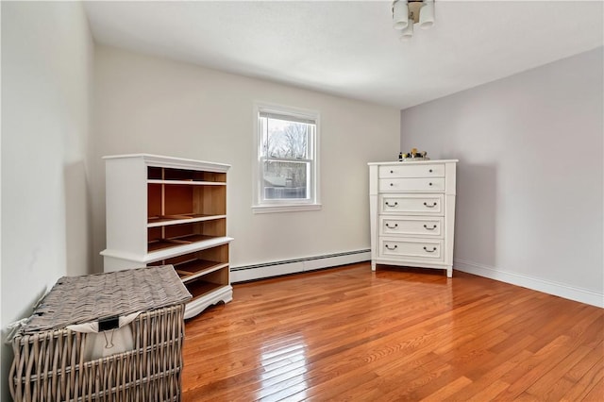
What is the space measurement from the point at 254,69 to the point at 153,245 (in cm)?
197

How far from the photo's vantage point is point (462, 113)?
3.65 metres

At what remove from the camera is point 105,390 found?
89cm

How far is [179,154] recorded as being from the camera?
286 cm

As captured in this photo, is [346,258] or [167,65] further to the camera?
[346,258]

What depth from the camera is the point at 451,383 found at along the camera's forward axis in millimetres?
1524

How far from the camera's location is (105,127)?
8.27ft

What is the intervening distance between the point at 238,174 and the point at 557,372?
2909mm

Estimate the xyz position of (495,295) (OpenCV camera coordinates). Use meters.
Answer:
(1.87, 0.91, 2.82)

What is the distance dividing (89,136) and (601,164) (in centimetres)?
425

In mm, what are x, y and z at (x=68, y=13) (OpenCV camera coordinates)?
(-1247, -1000, 1562)

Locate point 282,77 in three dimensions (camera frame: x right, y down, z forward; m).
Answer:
(-0.21, -1.36, 3.24)

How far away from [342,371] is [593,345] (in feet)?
5.56

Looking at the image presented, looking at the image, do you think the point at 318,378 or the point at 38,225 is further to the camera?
the point at 318,378

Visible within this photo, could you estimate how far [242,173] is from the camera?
3.21 meters

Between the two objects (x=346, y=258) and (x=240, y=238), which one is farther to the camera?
(x=346, y=258)

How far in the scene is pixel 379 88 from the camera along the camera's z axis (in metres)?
3.58

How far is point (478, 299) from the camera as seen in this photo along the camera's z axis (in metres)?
2.72

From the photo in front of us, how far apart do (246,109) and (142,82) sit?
102 centimetres

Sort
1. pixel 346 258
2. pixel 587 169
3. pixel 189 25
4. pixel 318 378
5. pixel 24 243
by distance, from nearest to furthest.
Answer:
pixel 24 243
pixel 318 378
pixel 189 25
pixel 587 169
pixel 346 258

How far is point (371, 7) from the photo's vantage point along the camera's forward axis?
2002mm

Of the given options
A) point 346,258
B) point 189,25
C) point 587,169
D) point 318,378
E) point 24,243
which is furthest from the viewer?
point 346,258

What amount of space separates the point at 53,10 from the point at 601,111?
3932mm
